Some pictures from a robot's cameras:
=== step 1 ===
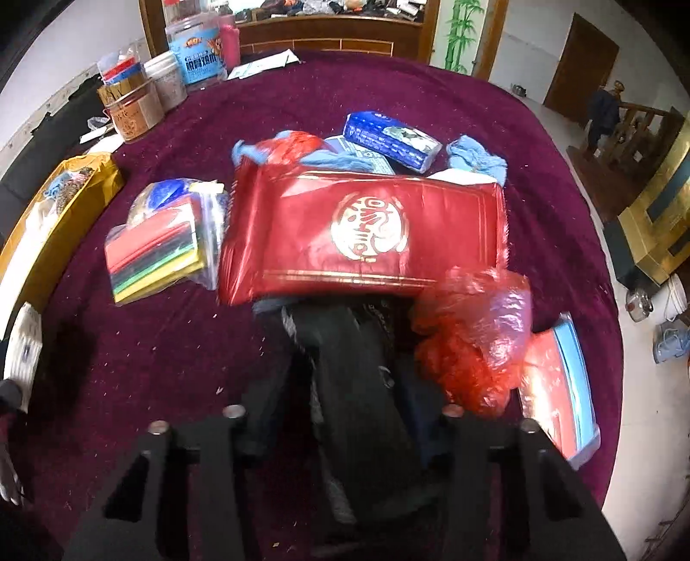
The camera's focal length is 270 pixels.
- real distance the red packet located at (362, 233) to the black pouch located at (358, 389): 7.4 cm.
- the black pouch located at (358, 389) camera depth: 9.1 cm.
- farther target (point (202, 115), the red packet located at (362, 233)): Point (202, 115).
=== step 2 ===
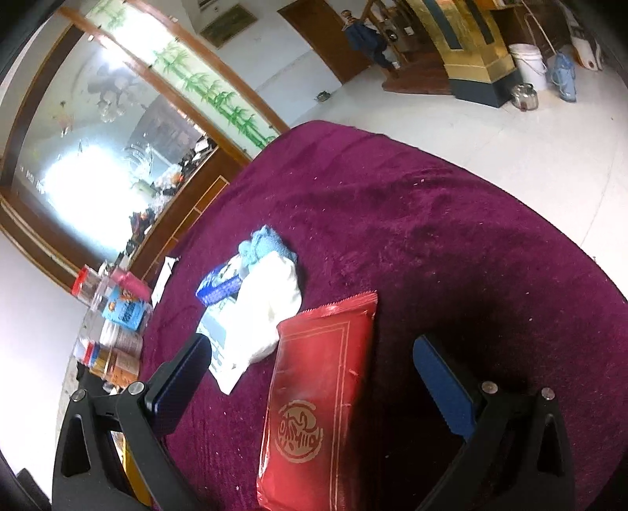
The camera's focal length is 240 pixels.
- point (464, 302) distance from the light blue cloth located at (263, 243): 16.8 cm.
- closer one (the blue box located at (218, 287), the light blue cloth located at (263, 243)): The light blue cloth.
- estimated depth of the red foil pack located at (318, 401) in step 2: 11.5 cm.
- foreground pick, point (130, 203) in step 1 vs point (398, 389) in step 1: Point (398, 389) in step 1.
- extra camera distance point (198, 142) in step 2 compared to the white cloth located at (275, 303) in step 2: 78.7 cm.
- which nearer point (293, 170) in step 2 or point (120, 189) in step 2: Point (293, 170) in step 2.
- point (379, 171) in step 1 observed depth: 17.8 cm.
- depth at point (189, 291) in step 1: 15.0 cm.
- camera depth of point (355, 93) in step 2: 282.6 cm.
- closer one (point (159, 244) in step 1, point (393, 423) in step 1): Point (393, 423) in step 1.
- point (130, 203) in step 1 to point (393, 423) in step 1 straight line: 28.5 cm.
